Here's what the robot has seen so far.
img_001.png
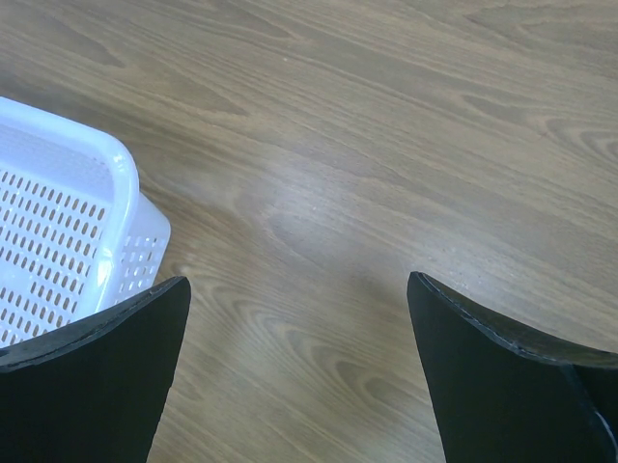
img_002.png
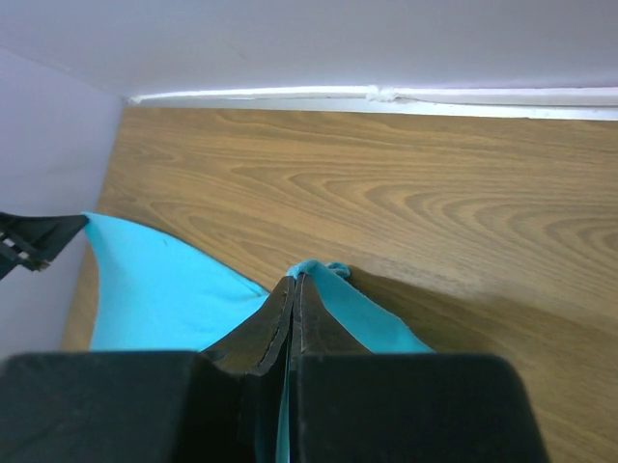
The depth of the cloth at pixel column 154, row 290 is 48.4 centimeters.
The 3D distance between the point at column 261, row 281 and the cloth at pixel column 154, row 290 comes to 19.8 centimeters.
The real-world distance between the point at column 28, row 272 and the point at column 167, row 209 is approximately 36.8 centimeters.
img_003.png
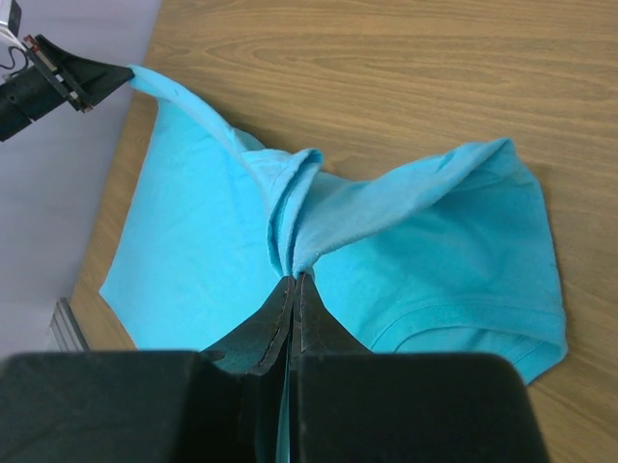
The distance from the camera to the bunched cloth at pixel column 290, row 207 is 19.2 centimeters.
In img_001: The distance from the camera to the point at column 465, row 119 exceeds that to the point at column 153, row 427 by 15.4 centimeters.
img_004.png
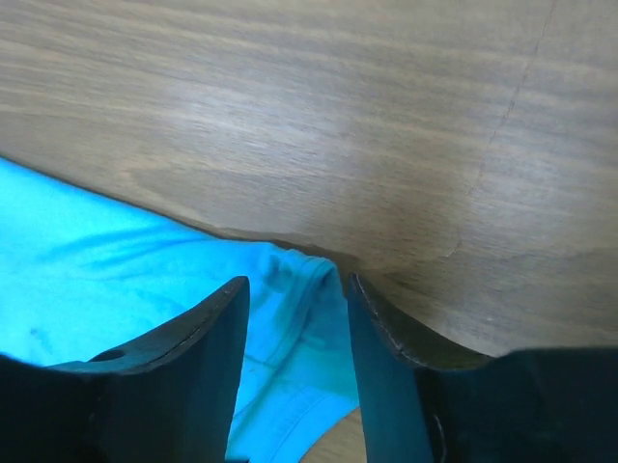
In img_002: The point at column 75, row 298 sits 70.3 centimeters from the camera.
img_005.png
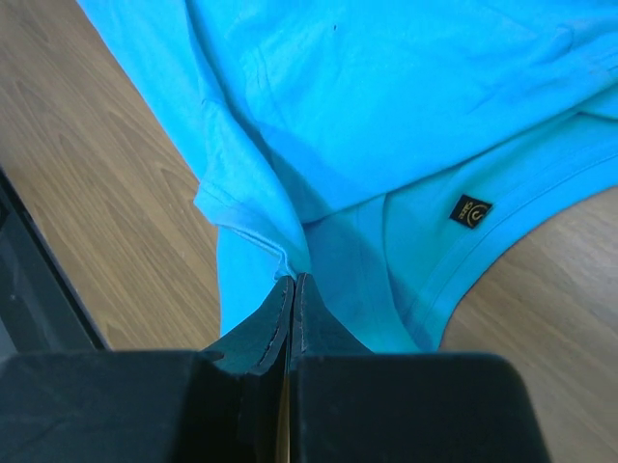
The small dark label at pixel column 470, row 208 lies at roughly 20.8 centimeters from the camera.
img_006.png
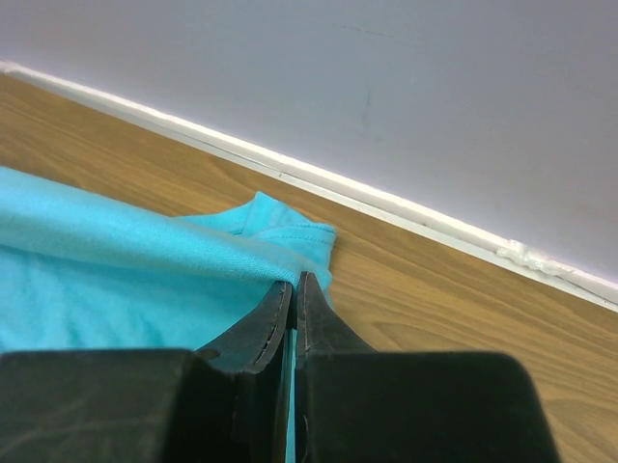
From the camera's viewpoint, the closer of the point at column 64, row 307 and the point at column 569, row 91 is the point at column 569, row 91.
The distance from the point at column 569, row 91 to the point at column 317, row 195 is 15.3 centimeters.
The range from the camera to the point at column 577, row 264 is 22.1 centimeters.
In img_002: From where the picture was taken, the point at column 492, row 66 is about 22.6 centimeters away.
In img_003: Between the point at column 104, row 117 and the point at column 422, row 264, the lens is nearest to the point at column 422, row 264.
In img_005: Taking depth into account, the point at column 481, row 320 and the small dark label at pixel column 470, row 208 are 6.4 centimeters apart.
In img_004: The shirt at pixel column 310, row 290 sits 16.9 centimeters from the camera.
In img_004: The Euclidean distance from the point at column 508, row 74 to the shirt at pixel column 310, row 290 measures 11.3 centimeters.
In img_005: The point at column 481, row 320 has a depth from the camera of 21.4 centimeters.
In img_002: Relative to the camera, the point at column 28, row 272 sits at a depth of 67.6 centimeters.
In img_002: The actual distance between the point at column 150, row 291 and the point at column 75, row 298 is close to 31.6 centimeters.
